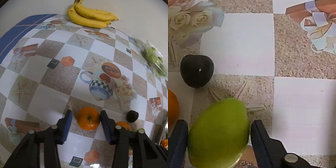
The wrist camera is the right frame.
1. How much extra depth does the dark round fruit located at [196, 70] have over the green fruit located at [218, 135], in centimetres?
2.7 centimeters
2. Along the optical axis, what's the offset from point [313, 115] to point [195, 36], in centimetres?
2.1 centimeters
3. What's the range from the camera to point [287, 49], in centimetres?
14.8 centimeters
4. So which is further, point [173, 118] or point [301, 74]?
Point [301, 74]
